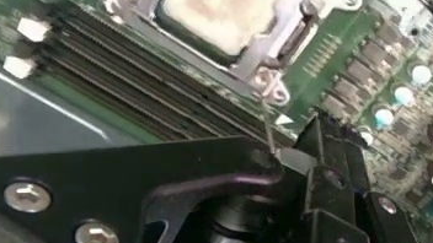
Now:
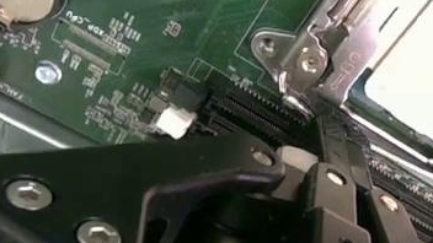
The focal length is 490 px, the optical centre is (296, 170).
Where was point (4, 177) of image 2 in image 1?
on the gripper
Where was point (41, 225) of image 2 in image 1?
on the gripper
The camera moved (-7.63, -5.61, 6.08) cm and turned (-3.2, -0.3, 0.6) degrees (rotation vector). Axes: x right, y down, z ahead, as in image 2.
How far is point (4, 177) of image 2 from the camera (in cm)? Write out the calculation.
In image 1: it moves with the camera, so can't triangulate
Depth: about 7.1 cm
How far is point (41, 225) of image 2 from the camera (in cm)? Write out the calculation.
In image 1: it moves with the camera, so can't triangulate
Depth: about 6.7 cm
